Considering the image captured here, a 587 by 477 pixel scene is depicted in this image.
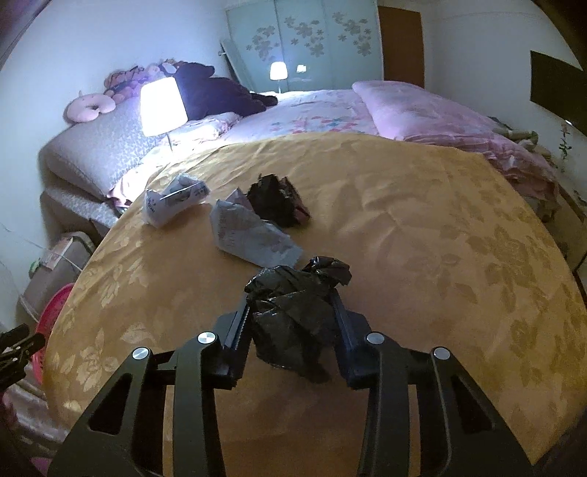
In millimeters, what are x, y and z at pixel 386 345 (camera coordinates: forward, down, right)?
(68, 36, 33)

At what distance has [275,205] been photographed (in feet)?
0.61

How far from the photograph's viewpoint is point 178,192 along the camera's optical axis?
8.47 inches

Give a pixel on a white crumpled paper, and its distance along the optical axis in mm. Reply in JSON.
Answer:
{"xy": [176, 204], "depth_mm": 212}

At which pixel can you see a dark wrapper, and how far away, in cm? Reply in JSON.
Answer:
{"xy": [275, 202], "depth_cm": 18.6}

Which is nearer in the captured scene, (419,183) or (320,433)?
(320,433)

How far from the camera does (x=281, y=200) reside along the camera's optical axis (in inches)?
7.30

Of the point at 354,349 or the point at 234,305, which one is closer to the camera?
the point at 354,349

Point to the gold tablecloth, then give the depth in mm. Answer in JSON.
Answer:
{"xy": [404, 239], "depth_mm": 174}

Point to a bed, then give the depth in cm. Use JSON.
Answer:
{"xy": [312, 114], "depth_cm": 104.1}

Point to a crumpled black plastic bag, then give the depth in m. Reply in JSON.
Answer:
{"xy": [294, 323], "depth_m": 0.089}

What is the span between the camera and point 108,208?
2.270 ft

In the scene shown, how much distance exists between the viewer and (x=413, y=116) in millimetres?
548

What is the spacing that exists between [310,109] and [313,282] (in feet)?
4.20

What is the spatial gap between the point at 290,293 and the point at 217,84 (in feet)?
5.13

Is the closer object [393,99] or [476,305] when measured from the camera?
[476,305]

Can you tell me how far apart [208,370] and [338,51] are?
144.55 inches

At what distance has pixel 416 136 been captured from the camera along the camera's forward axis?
48.4 cm

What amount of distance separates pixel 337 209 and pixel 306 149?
15.4 centimetres

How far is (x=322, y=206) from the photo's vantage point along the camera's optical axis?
21.5 cm

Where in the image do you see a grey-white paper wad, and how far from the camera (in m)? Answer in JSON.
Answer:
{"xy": [250, 235], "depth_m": 0.168}

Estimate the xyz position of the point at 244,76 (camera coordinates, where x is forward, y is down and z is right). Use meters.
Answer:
(2.669, -2.457, -0.710)

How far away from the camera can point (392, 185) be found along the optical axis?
23.2 centimetres
